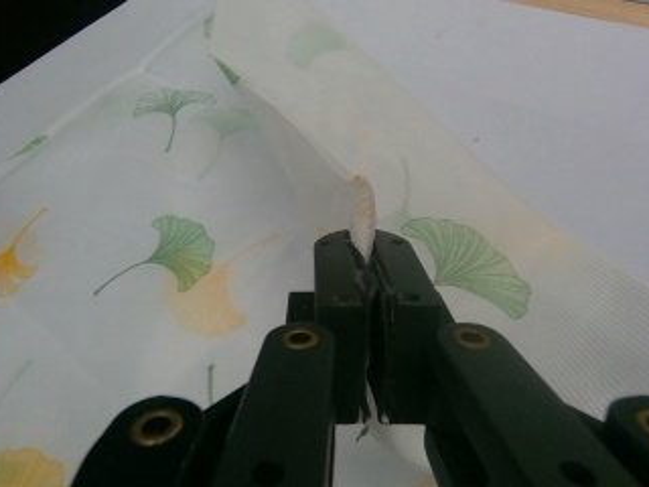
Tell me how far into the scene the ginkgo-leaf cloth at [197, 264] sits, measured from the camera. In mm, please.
about 217 millimeters
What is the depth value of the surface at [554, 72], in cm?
about 25.7 centimeters
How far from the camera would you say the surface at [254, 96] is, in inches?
about 11.1 inches
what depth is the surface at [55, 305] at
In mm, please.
about 218 millimeters
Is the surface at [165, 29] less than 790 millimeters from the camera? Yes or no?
yes
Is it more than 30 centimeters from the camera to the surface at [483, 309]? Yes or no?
no
